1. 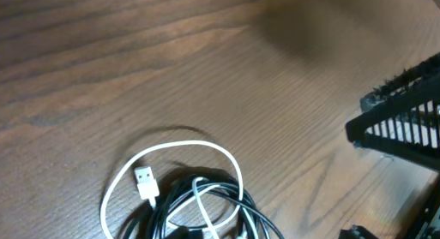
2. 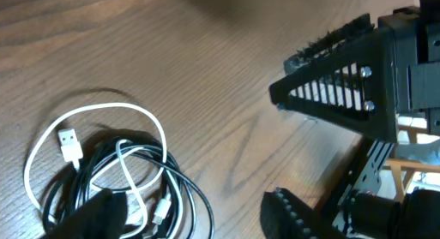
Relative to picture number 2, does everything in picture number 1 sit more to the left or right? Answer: Right.
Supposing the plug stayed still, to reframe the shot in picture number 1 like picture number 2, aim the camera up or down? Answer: Down.
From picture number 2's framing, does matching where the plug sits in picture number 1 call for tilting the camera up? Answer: Yes.
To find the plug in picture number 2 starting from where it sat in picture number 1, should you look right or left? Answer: Left.
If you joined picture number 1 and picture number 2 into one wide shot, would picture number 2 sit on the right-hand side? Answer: Yes.
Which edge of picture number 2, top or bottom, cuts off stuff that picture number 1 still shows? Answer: Top.
